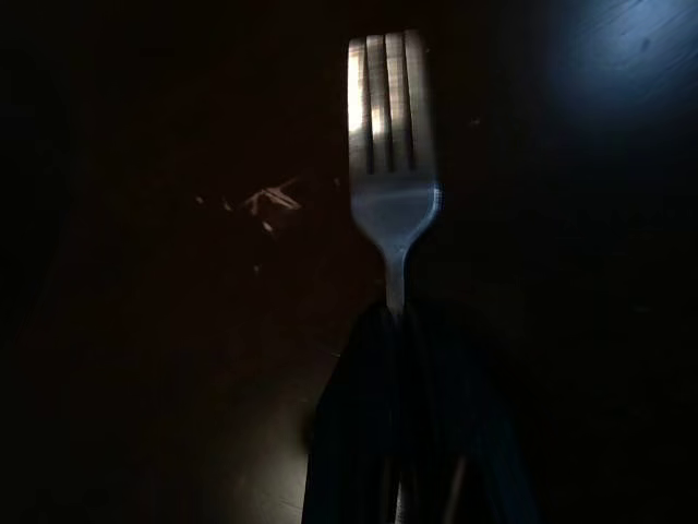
From the camera, how far is the surface at (218, 370)?

About 11.2 centimeters.

I wonder if the surface at (57, 353) is further away from the camera than the surface at (394, 198).

Yes

Report the depth value at the surface at (130, 418).

Somewhere near 11.5 centimeters.

Pick the farther one: the surface at (91, 277) or the surface at (610, 225).

The surface at (91, 277) is farther.

i need the depth for the surface at (340, 70)

That's 12.2 centimeters.

